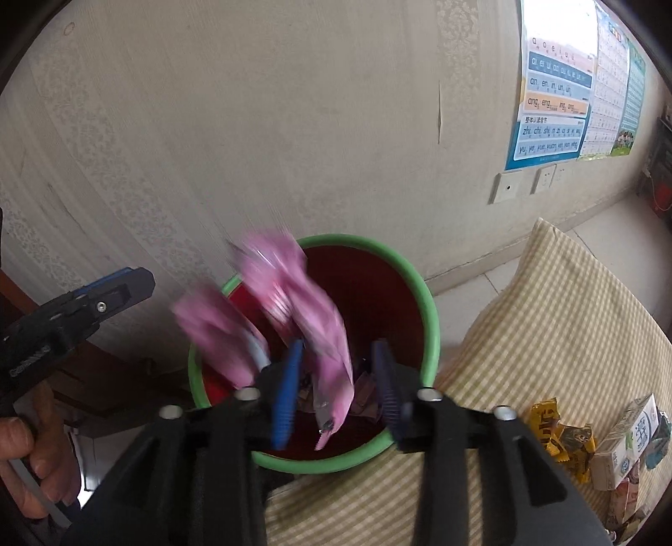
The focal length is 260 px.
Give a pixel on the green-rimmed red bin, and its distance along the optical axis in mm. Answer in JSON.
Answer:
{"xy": [424, 294], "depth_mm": 214}

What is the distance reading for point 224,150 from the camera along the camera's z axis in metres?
0.279

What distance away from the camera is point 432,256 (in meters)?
0.610

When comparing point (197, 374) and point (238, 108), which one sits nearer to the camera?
point (197, 374)

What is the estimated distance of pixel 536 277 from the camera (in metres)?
0.236

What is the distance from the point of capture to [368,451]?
16.2cm

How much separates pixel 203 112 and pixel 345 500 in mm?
427

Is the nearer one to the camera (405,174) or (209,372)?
(209,372)

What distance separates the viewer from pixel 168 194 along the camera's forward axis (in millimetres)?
292

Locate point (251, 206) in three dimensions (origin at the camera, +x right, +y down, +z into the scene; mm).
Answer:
(-128, -115, 360)

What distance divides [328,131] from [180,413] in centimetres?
34.6

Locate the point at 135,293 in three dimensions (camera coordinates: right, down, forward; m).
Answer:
(-0.115, 0.006, 0.115)

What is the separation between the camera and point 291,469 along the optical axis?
0.159 metres

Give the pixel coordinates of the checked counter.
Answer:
(567, 303)

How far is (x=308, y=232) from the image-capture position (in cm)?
43.7

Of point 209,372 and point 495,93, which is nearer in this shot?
point 209,372

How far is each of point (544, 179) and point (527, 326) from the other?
56.9 cm

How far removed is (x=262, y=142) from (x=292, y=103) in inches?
2.55

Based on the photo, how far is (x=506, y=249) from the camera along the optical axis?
2.308 ft
